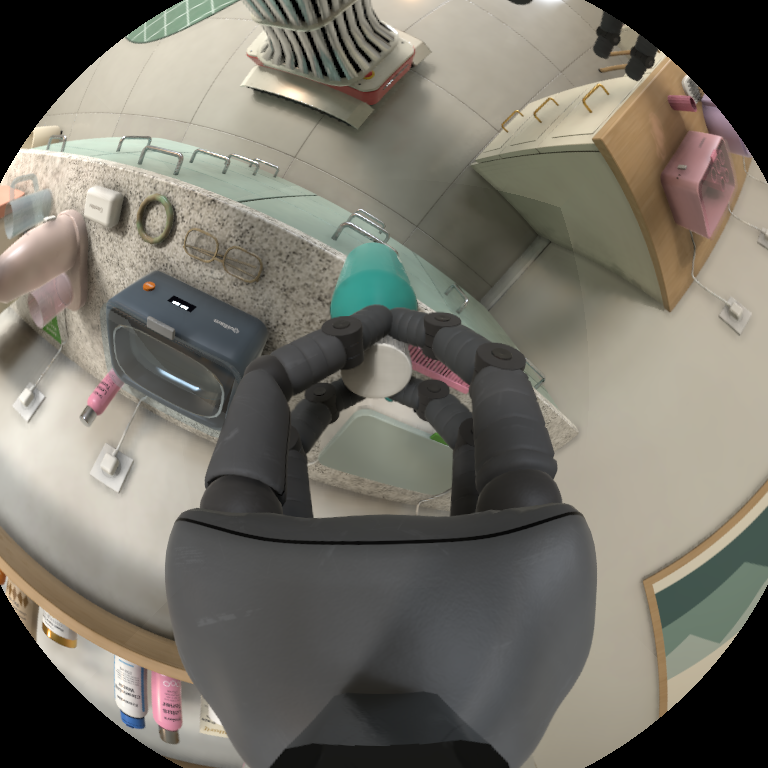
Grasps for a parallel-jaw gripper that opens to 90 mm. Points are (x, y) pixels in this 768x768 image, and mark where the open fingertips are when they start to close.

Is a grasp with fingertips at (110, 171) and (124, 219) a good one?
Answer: No

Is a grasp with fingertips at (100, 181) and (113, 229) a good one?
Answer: Yes

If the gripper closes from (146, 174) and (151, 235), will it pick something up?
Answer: No

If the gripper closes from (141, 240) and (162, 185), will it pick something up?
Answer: Yes

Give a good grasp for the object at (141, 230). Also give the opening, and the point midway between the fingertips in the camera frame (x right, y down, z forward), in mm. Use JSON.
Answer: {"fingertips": [[154, 187], [160, 248]], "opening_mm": 90, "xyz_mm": [-300, -219, 200]}

